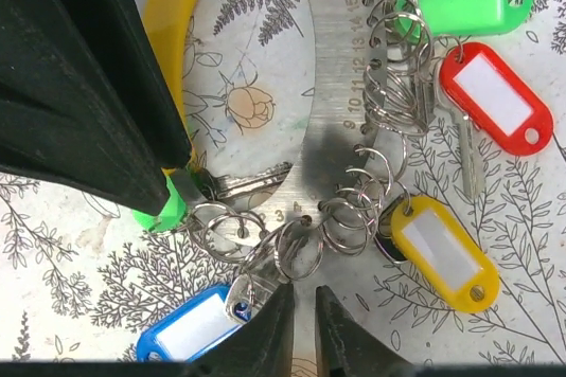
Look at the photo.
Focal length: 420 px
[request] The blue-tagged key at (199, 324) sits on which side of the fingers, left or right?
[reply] left
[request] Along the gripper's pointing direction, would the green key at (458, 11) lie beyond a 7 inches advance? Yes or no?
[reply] no
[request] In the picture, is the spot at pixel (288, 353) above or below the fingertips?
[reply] below
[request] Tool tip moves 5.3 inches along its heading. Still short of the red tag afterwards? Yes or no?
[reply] no
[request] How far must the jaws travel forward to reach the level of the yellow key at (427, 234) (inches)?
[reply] ~0.7 inches
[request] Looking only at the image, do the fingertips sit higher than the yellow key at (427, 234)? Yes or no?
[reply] no
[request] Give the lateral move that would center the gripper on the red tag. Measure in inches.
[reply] right: 2.5 inches
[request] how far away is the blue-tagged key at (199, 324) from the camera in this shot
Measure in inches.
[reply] ~6.2 inches
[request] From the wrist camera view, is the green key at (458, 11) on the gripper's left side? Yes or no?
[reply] no
